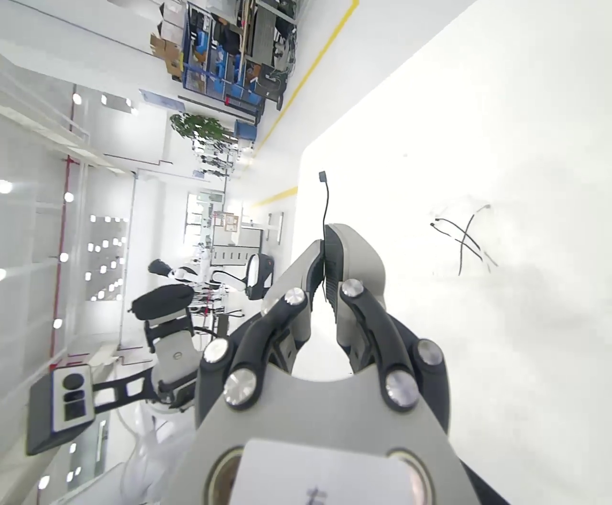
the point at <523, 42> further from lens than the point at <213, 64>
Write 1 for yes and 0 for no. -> 0
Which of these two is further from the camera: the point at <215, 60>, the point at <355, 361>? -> My answer is the point at <215, 60>.
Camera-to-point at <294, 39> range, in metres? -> About 3.31 m from the camera.
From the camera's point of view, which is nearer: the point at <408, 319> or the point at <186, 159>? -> That would be the point at <408, 319>.
